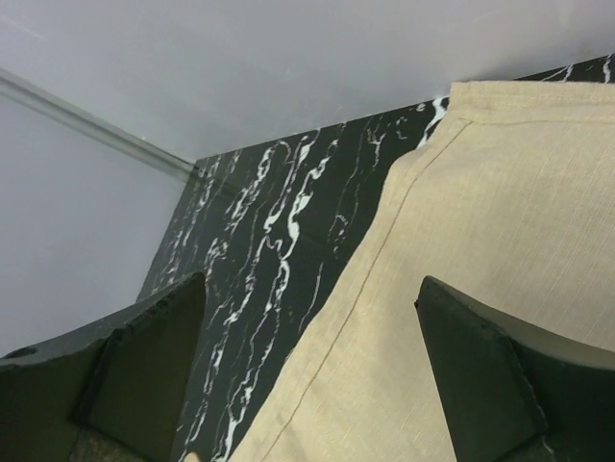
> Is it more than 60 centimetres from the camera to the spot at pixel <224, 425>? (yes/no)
No.
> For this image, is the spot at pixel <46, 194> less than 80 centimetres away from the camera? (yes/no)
Yes.
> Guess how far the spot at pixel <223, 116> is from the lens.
~42.3 centimetres.
